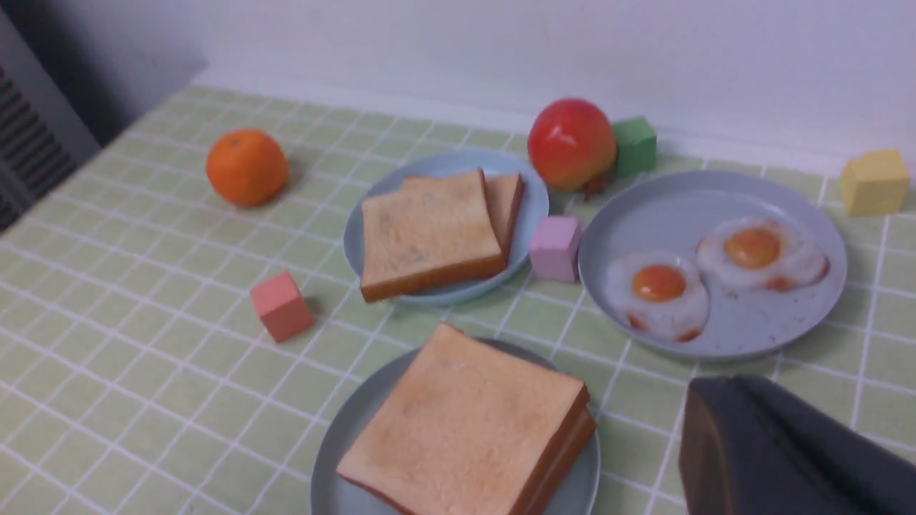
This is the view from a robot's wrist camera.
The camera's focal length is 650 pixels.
Would pushing the egg at (656, 292) to the left, as seen from the camera, move it toward the toast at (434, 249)? yes
Which would be the incorrect pick if the instruction was 'take the one on the right in this view', the egg at (656, 292) or the toast? the toast
Should I tell someone to clear more table space for the plate at (660, 215) than for the egg at (656, 292)? yes
Is the plate at (660, 215) closest to the left or right edge of the photo? right
Is the statement that the plate at (660, 215) outsizes the egg at (656, 292) in real life untrue? no
